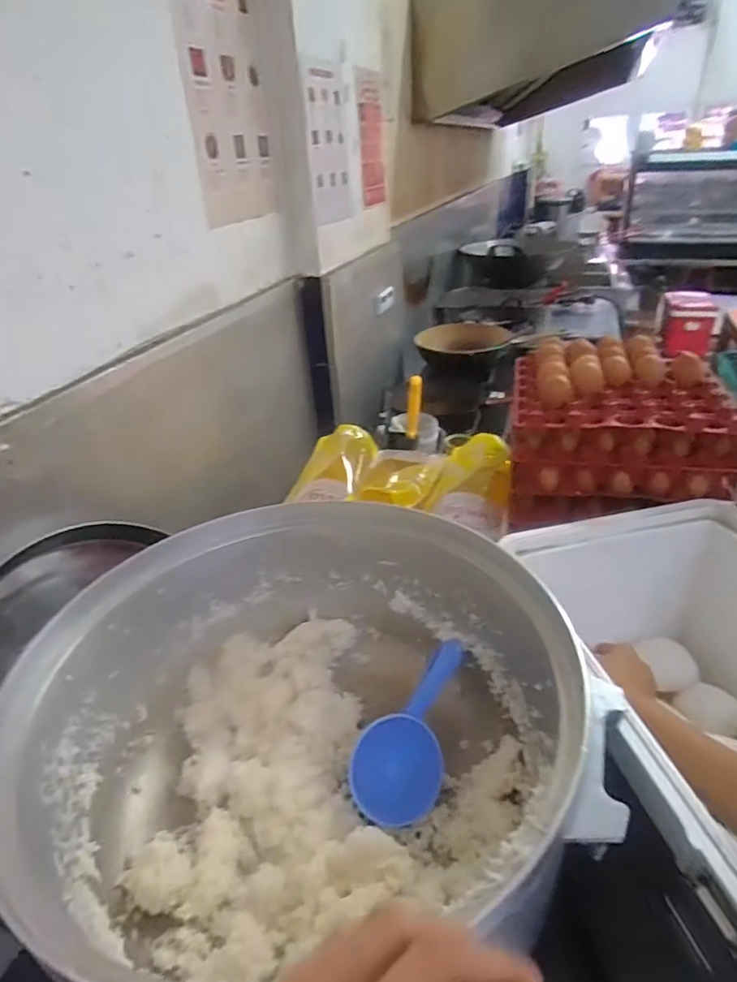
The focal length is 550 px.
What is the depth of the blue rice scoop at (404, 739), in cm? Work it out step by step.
Edge pixels: (443, 643), (412, 825)
True size ≈ 19.6 cm
Size in pixels = √((443 − 412)² + (825 − 643)²) = 185 px
Distance from the camera = focal length × true size ÷ size in pixels = 550 × 19.6 ÷ 185 = 58.3 cm
